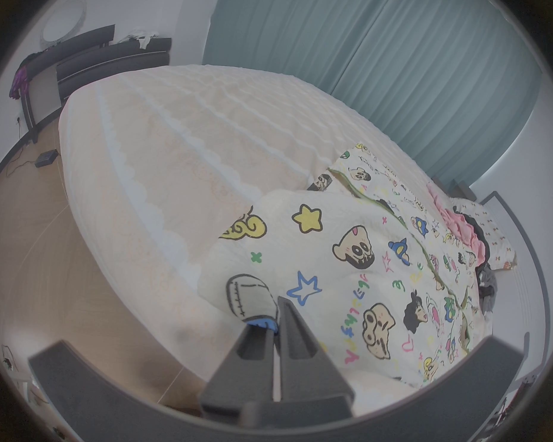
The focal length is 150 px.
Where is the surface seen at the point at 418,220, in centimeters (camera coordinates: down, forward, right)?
(0.0, 24.8, 29.3)

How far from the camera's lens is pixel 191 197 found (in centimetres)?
11.2

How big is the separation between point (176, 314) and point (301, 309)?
81mm

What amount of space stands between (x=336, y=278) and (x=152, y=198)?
0.509 ft

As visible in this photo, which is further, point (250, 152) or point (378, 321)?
point (250, 152)

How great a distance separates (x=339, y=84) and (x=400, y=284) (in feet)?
5.207

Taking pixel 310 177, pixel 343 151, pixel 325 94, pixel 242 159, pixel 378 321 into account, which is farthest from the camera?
pixel 325 94

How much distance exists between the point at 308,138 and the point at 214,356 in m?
0.309

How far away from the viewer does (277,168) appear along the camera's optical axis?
170 millimetres

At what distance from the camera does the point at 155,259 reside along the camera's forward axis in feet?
0.275

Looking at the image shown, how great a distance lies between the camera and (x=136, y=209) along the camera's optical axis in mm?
91

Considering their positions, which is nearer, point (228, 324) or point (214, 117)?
point (228, 324)

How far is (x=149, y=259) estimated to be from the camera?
3.26 inches

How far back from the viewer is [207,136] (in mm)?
159

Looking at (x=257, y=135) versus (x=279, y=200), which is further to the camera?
(x=257, y=135)

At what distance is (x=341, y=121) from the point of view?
45.7cm

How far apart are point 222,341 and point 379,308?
5.01 inches

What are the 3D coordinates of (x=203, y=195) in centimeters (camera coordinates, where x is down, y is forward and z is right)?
(-2.1, 11.7, -5.9)

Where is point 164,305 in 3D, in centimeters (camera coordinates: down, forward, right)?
(5.3, 7.5, -7.0)

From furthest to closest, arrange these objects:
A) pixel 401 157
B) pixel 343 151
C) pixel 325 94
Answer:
pixel 325 94, pixel 401 157, pixel 343 151

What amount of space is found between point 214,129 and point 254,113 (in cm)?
11.2

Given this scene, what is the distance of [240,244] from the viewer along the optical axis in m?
0.099

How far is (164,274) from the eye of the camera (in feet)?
0.271
